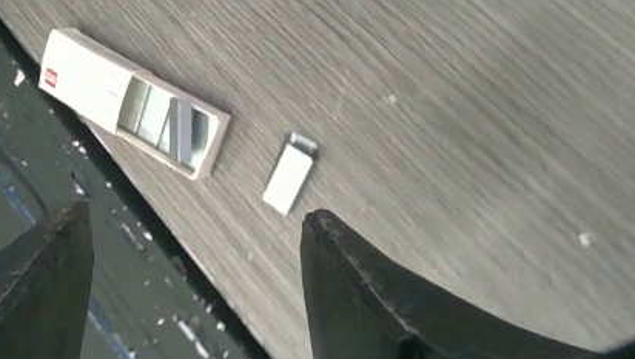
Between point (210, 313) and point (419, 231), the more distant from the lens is point (210, 313).
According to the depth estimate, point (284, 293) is 0.28 metres from the camera.
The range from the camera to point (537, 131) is 0.23 metres.
